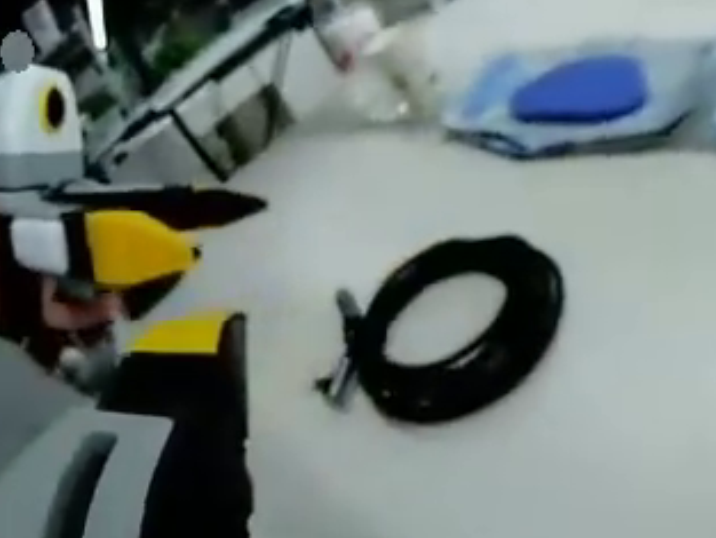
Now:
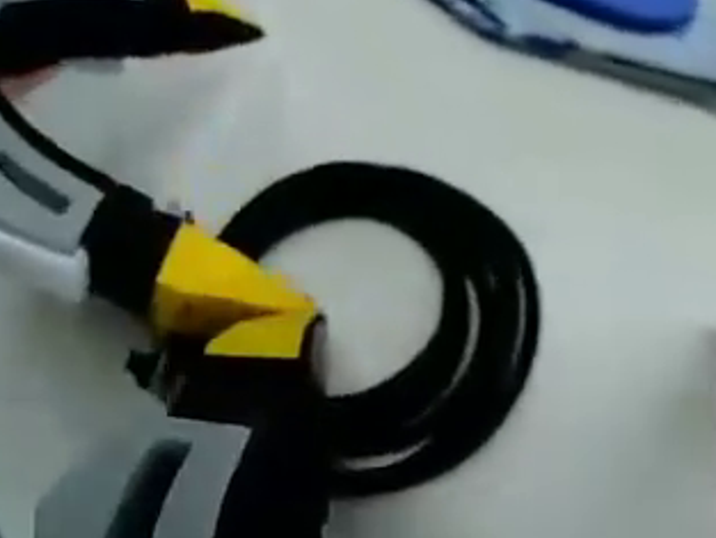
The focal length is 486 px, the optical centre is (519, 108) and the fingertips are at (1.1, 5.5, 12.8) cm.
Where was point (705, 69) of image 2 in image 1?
[650, 126]
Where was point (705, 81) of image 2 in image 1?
[650, 133]
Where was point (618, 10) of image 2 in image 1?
[596, 111]
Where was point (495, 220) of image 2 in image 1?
[531, 248]
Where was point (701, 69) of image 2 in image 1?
[647, 127]
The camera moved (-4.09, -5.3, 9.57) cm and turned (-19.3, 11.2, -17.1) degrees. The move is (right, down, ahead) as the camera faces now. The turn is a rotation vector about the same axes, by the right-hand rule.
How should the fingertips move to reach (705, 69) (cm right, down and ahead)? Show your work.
In image 1: (650, 126)
Lens distortion: small
Corrected for the turn = (650, 126) rotated by (19.3, -11.2, 17.1) degrees = (569, -14)
Disparity in x = 569 - 705 = -136 px
Pixels from centre = 569 - 519 = 50 px
Depth = (focal length * move right - pixels from centre * move ahead) / disparity = (486 * (-4.09) - 50 * 9.57) / (-136) = (-1987.74 - 478.5) / (-136) = -2466.24 / (-136) = 18.1 cm
Right of the camera: about 7.4 cm
Down from the camera: about -1.5 cm
Offset = (right, down, depth) - fingertips = (7.4, -1.5, 18.1) - (1.1, 5.5, 12.8) = (6.3, -7.0, 5.3) cm
Between the fingers? no
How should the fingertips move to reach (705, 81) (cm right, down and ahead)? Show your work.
In image 1: (650, 133)
Lens distortion: small
Corrected for the turn = (650, 133) rotated by (19.3, -11.2, 17.1) degrees = (566, -7)
Disparity in x = 566 - 705 = -139 px
Pixels from centre = 566 - 519 = 47 px
Depth = (focal length * move right - pixels from centre * move ahead) / disparity = (486 * (-4.09) - 47 * 9.57) / (-139) = (-1987.74 - 449.79) / (-139) = -2437.53 / (-139) = 17.5 cm
Right of the camera: about 7.1 cm
Down from the camera: about -1.0 cm
Offset = (right, down, depth) - fingertips = (7.1, -1.0, 17.5) - (1.1, 5.5, 12.8) = (6.0, -6.5, 4.7) cm
Between the fingers? no
